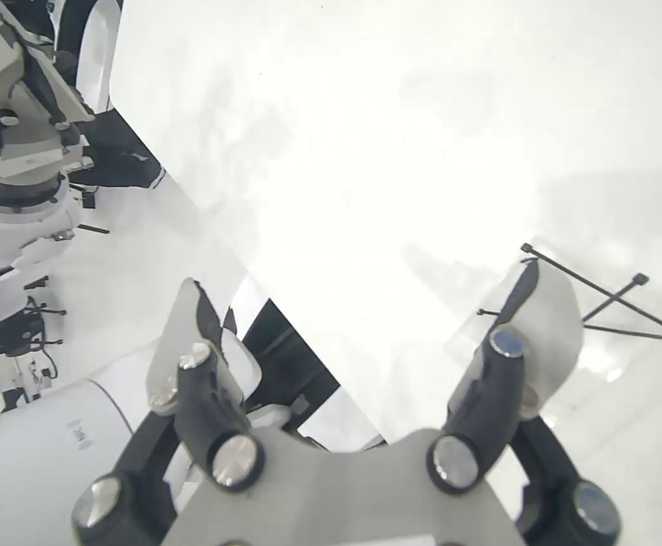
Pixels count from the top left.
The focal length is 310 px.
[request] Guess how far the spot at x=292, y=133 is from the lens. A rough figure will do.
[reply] 0.29 m
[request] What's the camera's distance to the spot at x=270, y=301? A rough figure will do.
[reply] 0.82 m
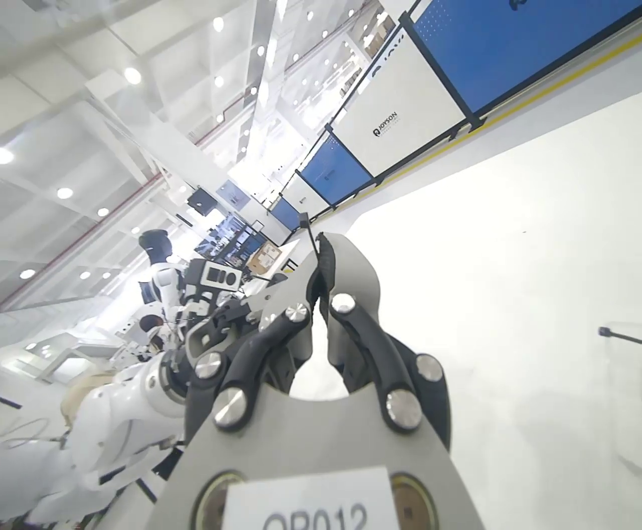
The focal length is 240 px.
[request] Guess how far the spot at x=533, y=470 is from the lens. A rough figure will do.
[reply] 0.15 m
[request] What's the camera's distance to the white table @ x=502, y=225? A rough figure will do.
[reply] 0.31 m
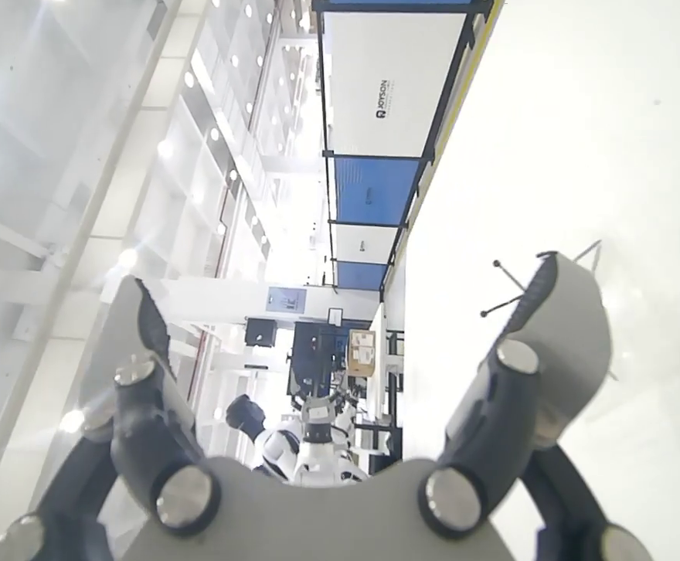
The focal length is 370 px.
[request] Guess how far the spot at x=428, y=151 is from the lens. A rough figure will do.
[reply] 3.30 m
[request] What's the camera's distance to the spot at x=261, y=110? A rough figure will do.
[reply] 6.37 m
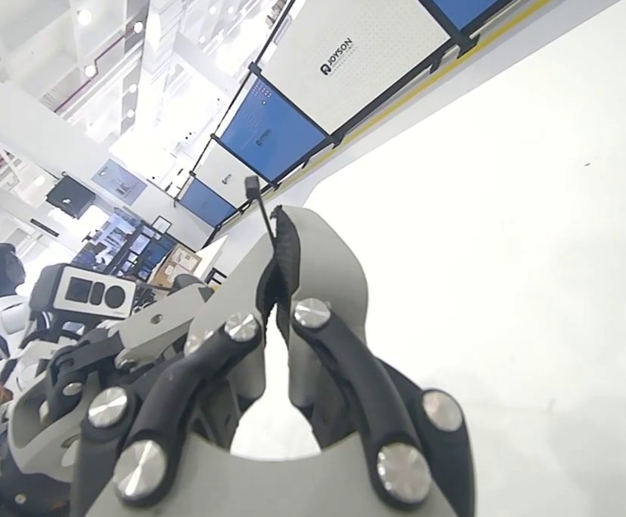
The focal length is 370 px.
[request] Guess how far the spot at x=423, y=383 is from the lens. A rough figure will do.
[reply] 0.27 m
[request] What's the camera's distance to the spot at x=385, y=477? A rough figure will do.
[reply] 0.06 m
